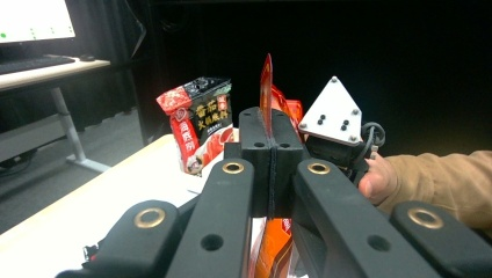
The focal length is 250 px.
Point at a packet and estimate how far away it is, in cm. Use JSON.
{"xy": [195, 103], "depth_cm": 45.7}
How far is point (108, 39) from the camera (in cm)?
223.8
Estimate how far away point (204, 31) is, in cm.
117.2
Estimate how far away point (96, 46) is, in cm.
215.5
